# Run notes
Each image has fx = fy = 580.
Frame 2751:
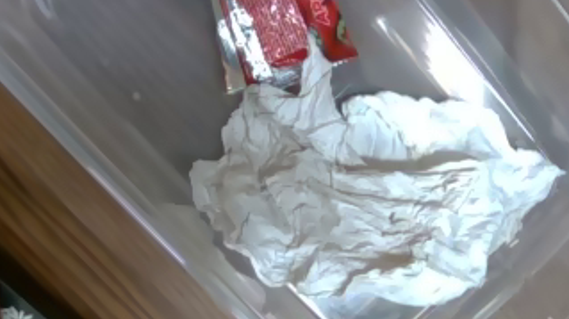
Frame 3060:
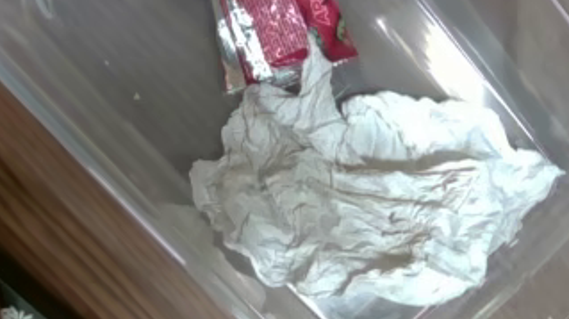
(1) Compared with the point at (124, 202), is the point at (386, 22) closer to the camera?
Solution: No.
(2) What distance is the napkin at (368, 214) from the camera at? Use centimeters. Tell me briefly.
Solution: It's 29.0 cm away.
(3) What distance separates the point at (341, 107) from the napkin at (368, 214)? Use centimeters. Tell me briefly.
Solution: Around 5.9 cm.
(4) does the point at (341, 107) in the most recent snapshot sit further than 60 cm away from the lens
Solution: No.
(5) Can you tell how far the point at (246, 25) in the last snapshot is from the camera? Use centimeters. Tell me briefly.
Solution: Estimated at 28.3 cm.
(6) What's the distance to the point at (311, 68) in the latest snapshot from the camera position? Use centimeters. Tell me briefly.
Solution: Around 28.3 cm.
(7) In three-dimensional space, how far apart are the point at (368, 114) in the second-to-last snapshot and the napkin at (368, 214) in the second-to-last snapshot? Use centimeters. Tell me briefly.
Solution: approx 5.3 cm
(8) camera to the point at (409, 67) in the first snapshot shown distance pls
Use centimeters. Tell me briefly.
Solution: 32.3 cm, roughly.
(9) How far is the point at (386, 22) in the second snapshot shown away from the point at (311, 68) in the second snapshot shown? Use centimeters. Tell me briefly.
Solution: About 6.5 cm apart.
